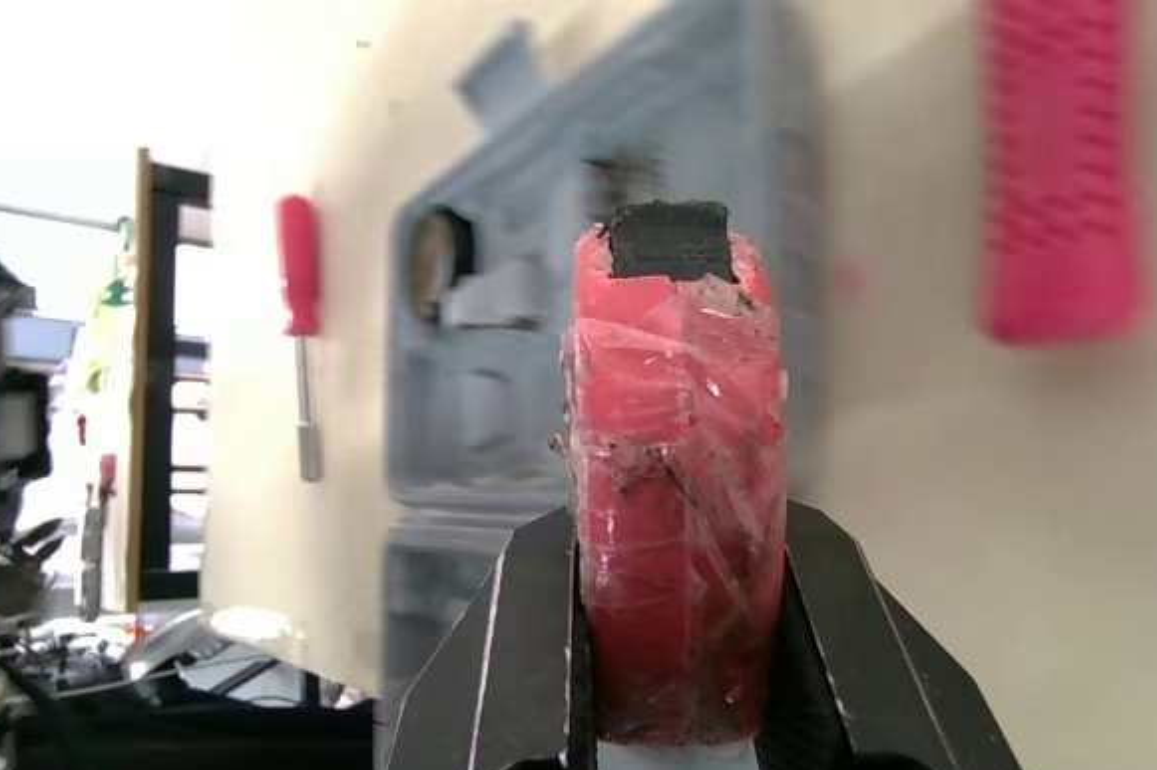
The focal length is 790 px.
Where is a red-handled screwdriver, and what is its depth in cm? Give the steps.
Pixel: (297, 219)
Edges: (295, 195), (315, 481)
Apparent size = sqrt((315 - 295)**2 + (481 - 195)**2) = 287 px
Actual size ~ 16.7 cm
Distance = focal length * actual size / apparent size = 790 * 16.7 / 287 = 46.0 cm
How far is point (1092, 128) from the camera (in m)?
0.117
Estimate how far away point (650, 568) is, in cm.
6.5
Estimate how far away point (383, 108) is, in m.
0.373
